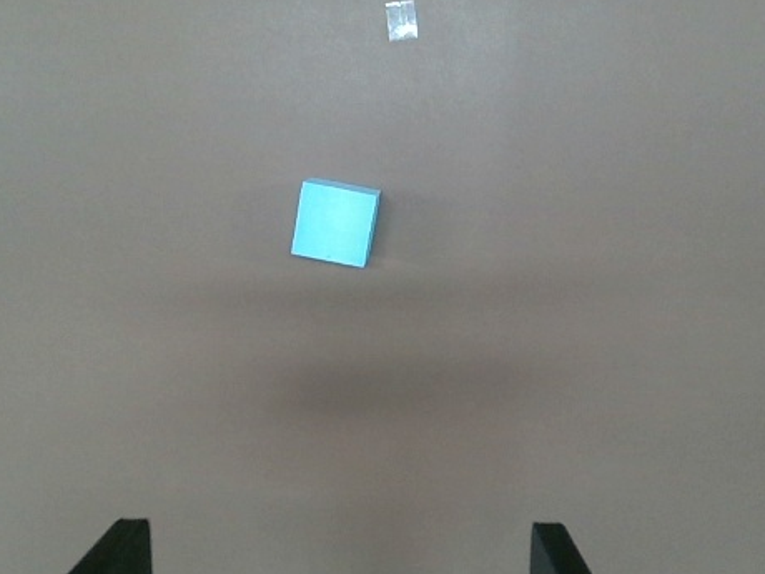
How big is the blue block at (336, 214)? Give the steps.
Actual span ≈ 6.3 cm
Edge pixels: (328, 260), (342, 183)
Span in the image = sqrt((342 - 328)^2 + (260 - 183)^2) = 78 px
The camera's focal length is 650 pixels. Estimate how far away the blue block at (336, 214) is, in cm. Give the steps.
Distance = focal length * actual span / span in the image = 650 * 6.3 / 78 = 52.5 cm
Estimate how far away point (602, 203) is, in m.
0.565
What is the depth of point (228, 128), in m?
0.563
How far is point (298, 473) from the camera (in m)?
0.640
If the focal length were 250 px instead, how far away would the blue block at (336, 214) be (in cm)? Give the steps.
Distance = focal length * actual span / span in the image = 250 * 6.3 / 78 = 20.2 cm
